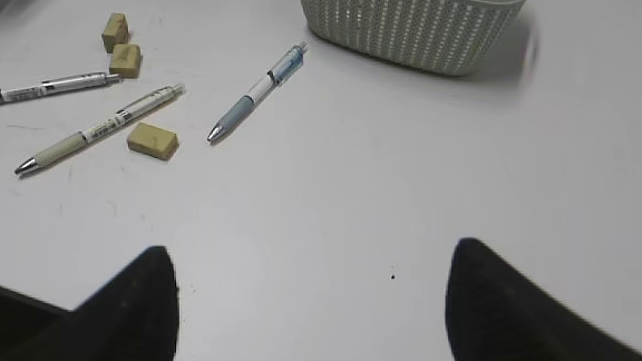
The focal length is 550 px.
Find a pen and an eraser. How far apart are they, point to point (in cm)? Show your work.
Pen: at (81, 139), depth ≈ 42.2 cm
Eraser: at (152, 140), depth ≈ 42.3 cm
Gap across the image ≈ 5.3 cm
Depth gap = 42.3 - 42.2 = 0.1 cm
Straight-line distance = √(gap across the image² + depth gap²) = √(5.3² + 0.1²) = 5.3 cm
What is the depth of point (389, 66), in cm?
51.5
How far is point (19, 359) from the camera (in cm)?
7.6
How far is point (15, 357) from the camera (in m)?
0.077
